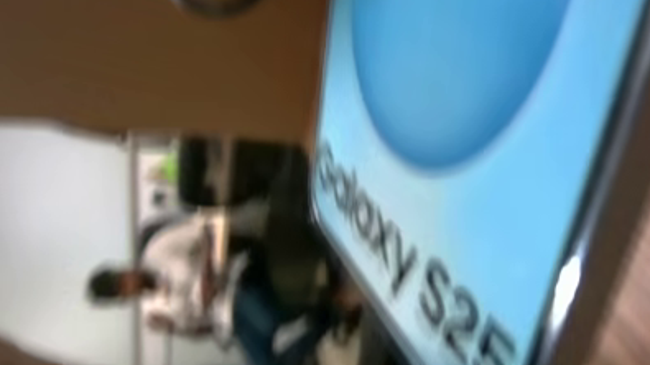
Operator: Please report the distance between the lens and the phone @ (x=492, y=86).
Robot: Estimated at 5.8 centimeters.
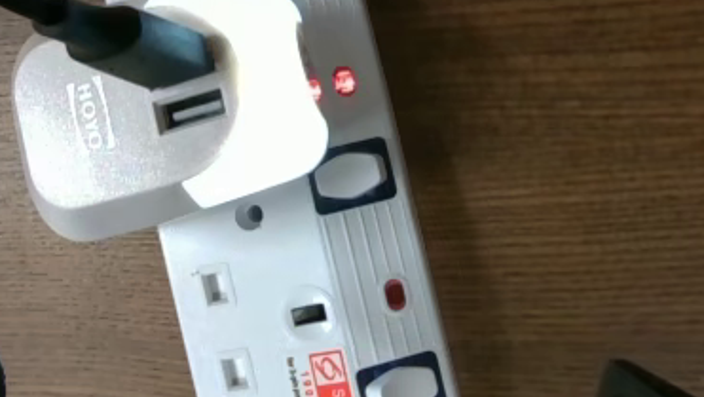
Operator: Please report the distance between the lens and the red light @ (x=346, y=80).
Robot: Estimated at 15.2 centimeters.
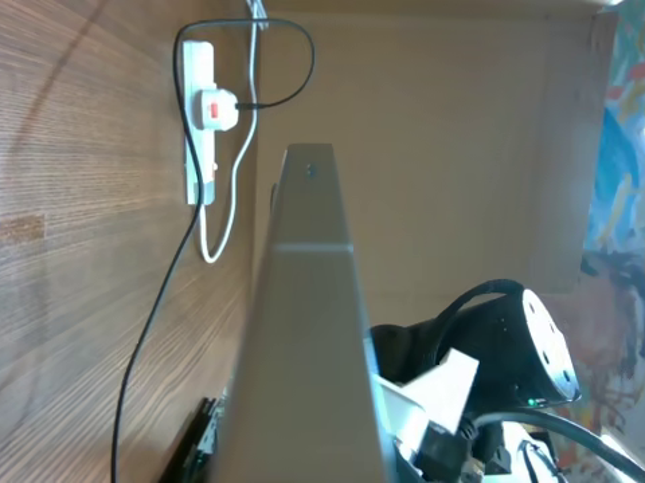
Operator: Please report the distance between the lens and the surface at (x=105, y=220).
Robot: Estimated at 36.6 centimeters.
